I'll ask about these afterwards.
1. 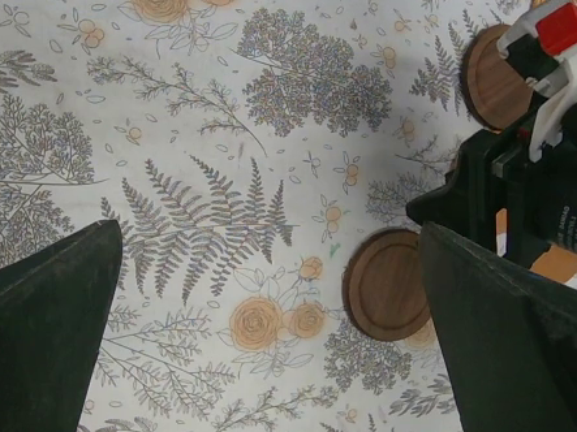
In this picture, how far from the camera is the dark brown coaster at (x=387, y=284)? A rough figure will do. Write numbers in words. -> forty centimetres
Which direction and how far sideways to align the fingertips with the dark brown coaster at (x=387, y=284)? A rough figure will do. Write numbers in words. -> right nine centimetres
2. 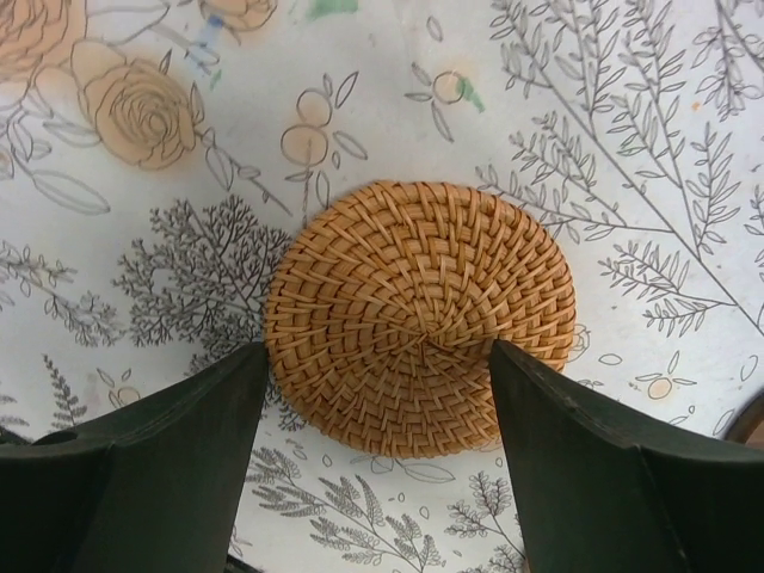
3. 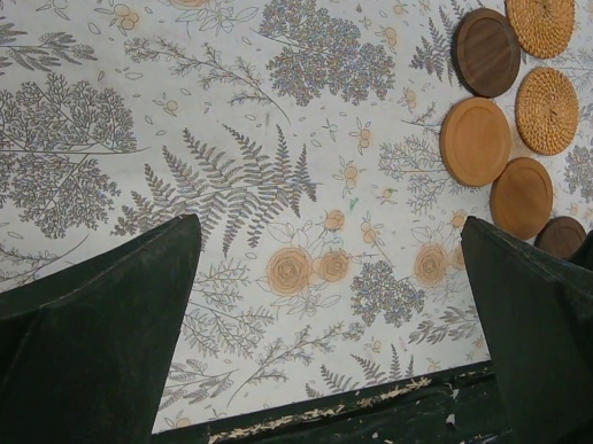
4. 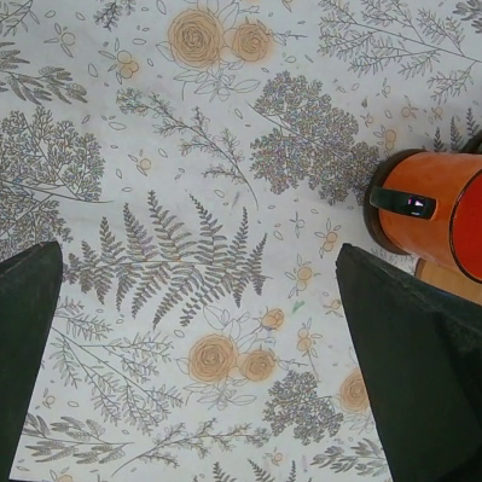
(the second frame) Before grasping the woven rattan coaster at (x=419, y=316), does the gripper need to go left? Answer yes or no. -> no
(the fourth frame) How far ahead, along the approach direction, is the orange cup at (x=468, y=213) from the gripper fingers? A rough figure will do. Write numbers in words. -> sixteen centimetres
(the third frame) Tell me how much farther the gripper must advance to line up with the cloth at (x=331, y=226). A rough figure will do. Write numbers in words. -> thirteen centimetres
